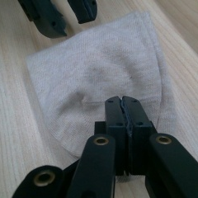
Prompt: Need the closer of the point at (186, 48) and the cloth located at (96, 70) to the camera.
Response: the cloth located at (96, 70)

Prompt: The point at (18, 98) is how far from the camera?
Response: About 0.133 m.

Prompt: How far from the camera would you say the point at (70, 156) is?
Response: Roughly 0.103 m.

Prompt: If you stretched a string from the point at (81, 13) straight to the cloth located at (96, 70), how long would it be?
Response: Roughly 0.071 m.

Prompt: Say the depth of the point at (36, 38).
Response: Approximately 0.157 m.

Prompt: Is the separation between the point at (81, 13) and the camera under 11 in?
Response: yes

